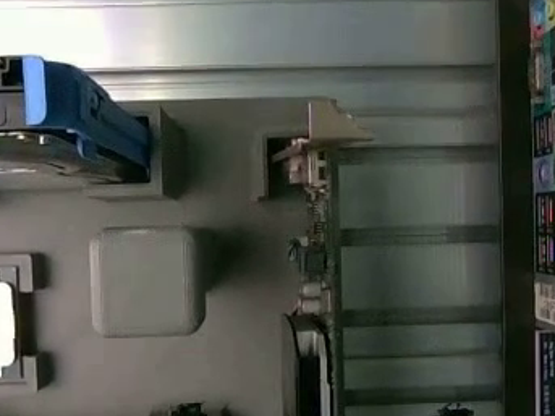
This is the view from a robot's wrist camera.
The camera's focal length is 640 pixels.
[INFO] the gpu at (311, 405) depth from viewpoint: 23.0 centimeters
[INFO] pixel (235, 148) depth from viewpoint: 30.8 centimeters
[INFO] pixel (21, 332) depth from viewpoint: 30.2 centimeters
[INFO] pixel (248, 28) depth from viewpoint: 31.5 centimeters
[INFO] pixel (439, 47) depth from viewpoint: 31.4 centimeters
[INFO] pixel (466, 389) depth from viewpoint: 31.1 centimeters
